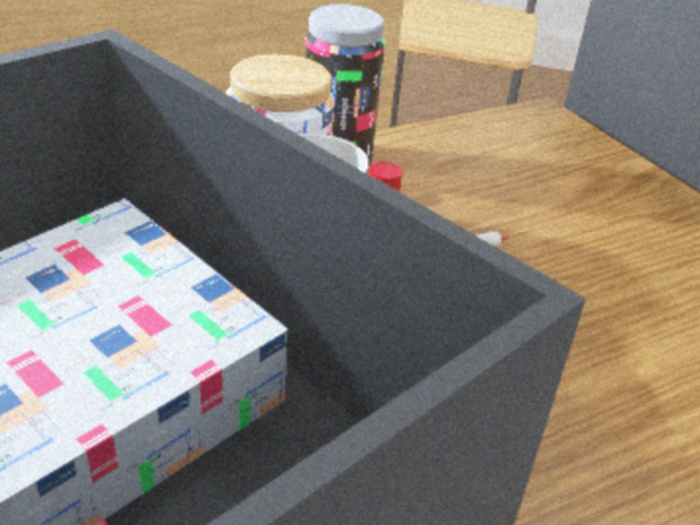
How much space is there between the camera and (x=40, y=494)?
0.40m

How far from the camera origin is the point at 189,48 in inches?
43.65

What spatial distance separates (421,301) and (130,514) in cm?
20.4

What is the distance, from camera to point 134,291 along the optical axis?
49.2cm

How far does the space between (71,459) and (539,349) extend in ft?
0.74

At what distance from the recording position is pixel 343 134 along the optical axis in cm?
78.7

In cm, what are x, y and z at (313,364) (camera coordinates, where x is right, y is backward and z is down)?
(-2.4, -56.8, 6.8)

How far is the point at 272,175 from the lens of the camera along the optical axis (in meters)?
0.52

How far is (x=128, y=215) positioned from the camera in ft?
1.79

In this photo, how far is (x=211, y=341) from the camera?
1.528ft

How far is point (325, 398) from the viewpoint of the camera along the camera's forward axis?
1.864 feet

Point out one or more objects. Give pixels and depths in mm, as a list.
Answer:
- jar (350, 67): 750 mm
- box (36, 392): 429 mm

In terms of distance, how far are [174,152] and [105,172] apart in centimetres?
8.8

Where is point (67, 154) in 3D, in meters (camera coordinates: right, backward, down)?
(-0.204, -0.624, -0.078)
